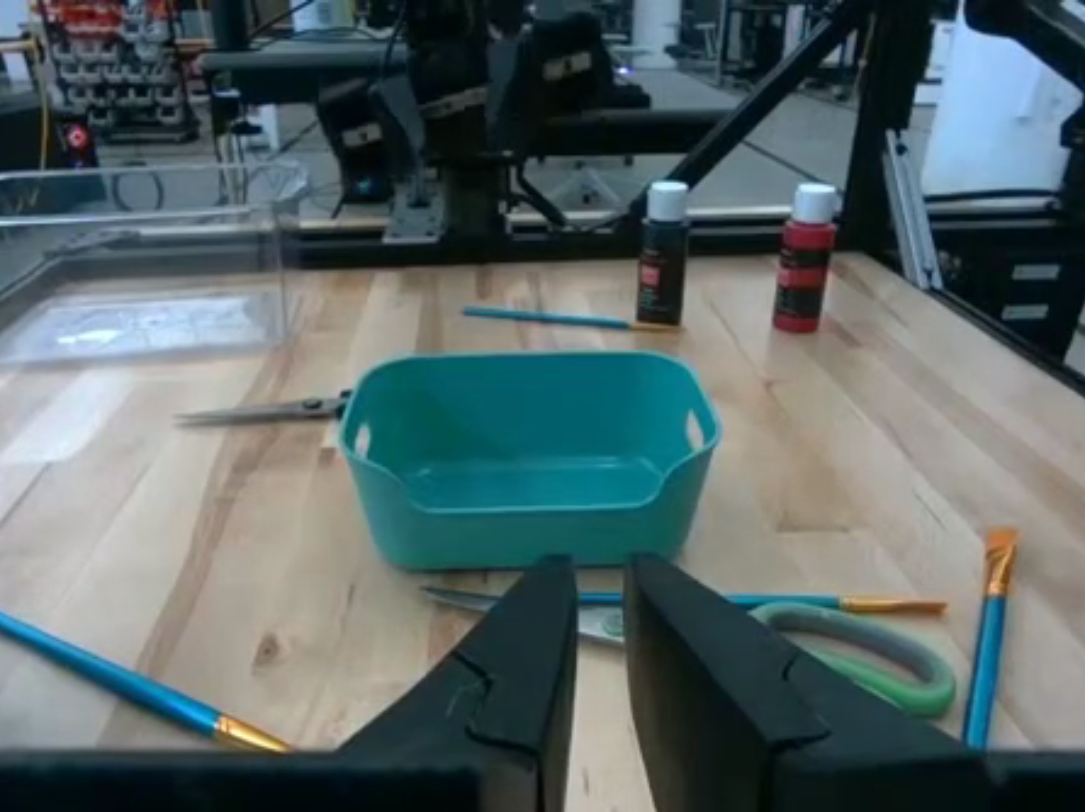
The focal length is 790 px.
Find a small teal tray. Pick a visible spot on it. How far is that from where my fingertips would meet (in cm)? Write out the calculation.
Where the fingertips would meet: pixel (602, 583), depth ≈ 11.0 cm
Small teal tray: pixel (531, 453), depth ≈ 40.0 cm
Forward = object depth - fingertip depth = 40.0 - 11.0 = 29.0 cm
Right of the fingertips ≈ -0.9 cm
Down from the fingertips ≈ -1.5 cm
Total distance = √(forward² + right² + down²) = √(29.0² + (-0.9)² + (-1.5)²) = 29.1 cm
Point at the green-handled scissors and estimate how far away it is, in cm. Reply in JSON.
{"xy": [925, 694], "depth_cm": 26.9}
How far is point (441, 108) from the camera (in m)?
0.515
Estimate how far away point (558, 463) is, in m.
0.400
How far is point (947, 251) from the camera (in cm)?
74.0
